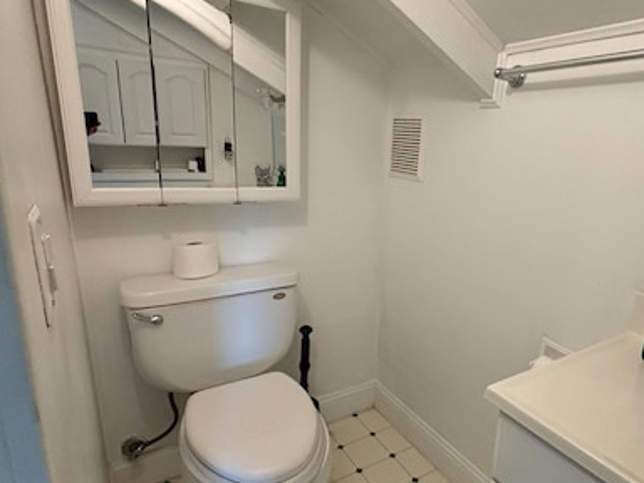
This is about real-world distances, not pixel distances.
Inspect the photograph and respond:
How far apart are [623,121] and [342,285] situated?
120 centimetres

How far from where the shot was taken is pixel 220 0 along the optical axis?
1321 millimetres

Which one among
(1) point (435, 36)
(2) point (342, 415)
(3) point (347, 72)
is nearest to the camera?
(1) point (435, 36)

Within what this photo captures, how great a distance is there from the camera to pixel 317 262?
1.71 meters

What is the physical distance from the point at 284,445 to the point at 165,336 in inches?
20.2

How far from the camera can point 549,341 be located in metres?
1.07

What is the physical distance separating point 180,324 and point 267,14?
0.98m

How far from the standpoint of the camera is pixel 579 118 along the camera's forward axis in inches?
37.4

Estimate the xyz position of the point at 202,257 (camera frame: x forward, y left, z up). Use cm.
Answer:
(144, 36, -5)

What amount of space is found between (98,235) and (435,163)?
107 centimetres

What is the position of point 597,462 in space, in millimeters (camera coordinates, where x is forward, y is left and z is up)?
(510, -386, -309)

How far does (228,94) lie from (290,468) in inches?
42.5

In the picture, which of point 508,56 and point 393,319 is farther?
point 393,319

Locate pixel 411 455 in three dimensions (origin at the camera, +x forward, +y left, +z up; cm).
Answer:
(165, -38, -88)

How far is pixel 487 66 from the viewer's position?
116 cm

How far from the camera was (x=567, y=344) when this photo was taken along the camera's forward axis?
1024mm

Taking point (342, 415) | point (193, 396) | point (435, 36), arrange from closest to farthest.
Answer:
1. point (435, 36)
2. point (193, 396)
3. point (342, 415)

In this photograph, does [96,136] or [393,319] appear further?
[393,319]

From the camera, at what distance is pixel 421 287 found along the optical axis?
1.58m

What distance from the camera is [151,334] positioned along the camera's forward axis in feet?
4.49

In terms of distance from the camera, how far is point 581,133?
0.95 metres

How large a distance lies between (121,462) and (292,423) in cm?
75

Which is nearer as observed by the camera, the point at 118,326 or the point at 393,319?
the point at 118,326
